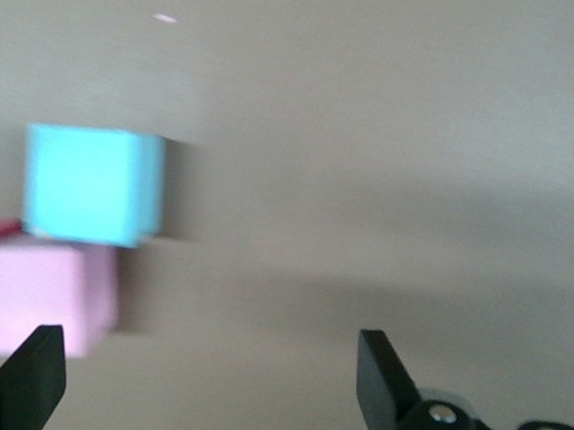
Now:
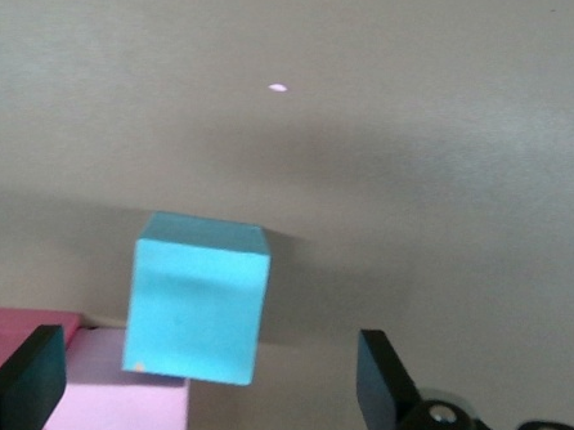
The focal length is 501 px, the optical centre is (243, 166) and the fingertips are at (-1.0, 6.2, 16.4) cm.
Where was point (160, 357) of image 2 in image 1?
[57, 224]
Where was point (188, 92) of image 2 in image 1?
[75, 22]
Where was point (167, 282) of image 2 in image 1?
[57, 164]
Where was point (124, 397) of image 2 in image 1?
[32, 258]
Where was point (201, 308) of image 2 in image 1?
[86, 183]
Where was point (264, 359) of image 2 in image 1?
[168, 253]
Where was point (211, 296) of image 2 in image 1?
[93, 174]
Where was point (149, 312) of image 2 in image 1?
[45, 189]
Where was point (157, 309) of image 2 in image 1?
[51, 187]
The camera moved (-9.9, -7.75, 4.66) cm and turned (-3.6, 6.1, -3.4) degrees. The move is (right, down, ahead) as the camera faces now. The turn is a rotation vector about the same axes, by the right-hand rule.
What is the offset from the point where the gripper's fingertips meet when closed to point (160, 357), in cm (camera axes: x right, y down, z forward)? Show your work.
Match in image 1: (57, 224)
Lens distortion: small
Without the rotation = (57, 224) rotated by (3.6, -6.1, 3.4) degrees = (-8, 181)
Parallax in y = 181 - 357 = -176 px
Pixels from centre = 181 - 166 = 15 px
Depth = (focal length * move down - pixels from centre * move ahead) / parallax = (501 * (-7.75) - 15 * 4.66) / (-176) = (-3882.75 - 69.9) / (-176) = -3952.65 / (-176) = 22.5 cm
Right of the camera = (x - centre x) * depth / focal length = (160 - 243) * 22.5 / 501 = -3.7 cm
Down from the camera = (y - centre y) * depth / focal length = (357 - 166) * 22.5 / 501 = 8.6 cm
Offset = (right, down, depth) - fingertips = (-3.7, 8.6, 22.5) - (-1.0, 6.2, 16.4) = (-2.7, 2.4, 6.1) cm
Between the fingers? no
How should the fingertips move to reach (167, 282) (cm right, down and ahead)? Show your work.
Match in image 1: (57, 164)
Lens distortion: small
Without the rotation = (57, 164) rotated by (3.6, -6.1, 3.4) degrees = (-6, 118)
Parallax in x = -6 - 167 = -173 px
Pixels from centre = -6 - 243 = -249 px
Depth = (focal length * move right - pixels from centre * move ahead) / parallax = (501 * (-9.9) - (-249) * 4.66) / (-173) = (-4959.9 - (-1160.34)) / (-173) = -3799.56 / (-173) = 22.0 cm
Right of the camera = (x - centre x) * depth / focal length = (167 - 243) * 22.0 / 501 = -3.3 cm
Down from the camera = (y - centre y) * depth / focal length = (282 - 166) * 22.0 / 501 = 5.1 cm
Offset = (right, down, depth) - fingertips = (-3.3, 5.1, 22.0) - (-1.0, 6.2, 16.4) = (-2.3, -1.1, 5.6) cm
Between the fingers? no
